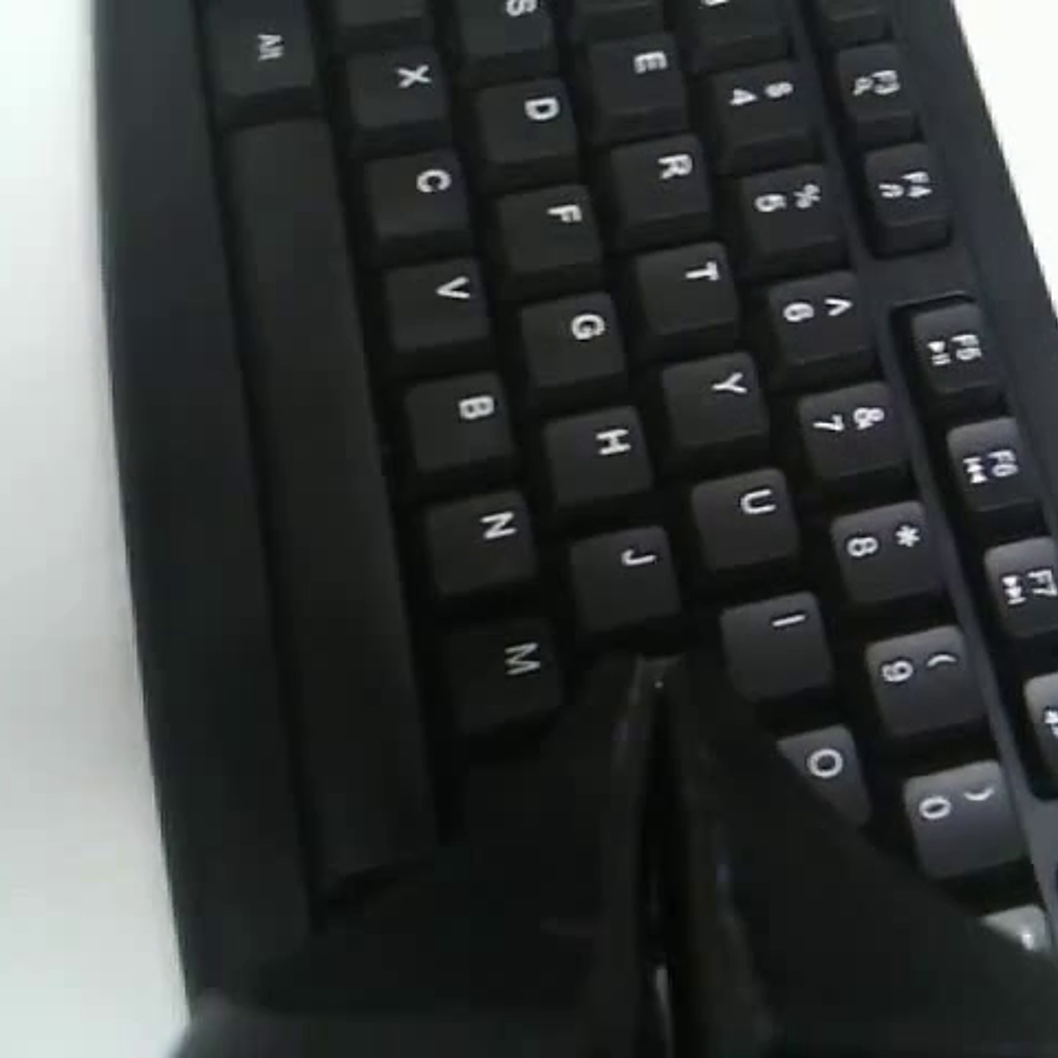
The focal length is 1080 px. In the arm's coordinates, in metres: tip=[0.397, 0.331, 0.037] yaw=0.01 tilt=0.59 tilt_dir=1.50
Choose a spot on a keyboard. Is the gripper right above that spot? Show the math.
Keyboard: pixel (554, 331)
Spot straight below the gripper: (638, 778)
Offset right in the picture ~ -0.013 m
Offset up in the picture ~ 0.066 m
Picture right, in the arm's axes = (cos(yaw), sin(yaw)) = (cos(0.01), sin(0.01)) = (1.000, 0.010)
Picture up, in the arm's axes = (-sin(yaw), cos(yaw)) = (-0.010, 1.000)
Move = offset right * picture right + offset up * picture up = -0.013 * (1.000, 0.010) + 0.066 * (-0.010, 1.000) = (-0.014, 0.066) m
Target = tip + move = (0.397, 0.331) + (-0.014, 0.066) = (0.383, 0.397) m
Distance to move = sqrt((-0.014)**2 + 0.066**2) = 0.067 m
Lined up (within 0.02 m)? 0.067 >= 0.02, so no
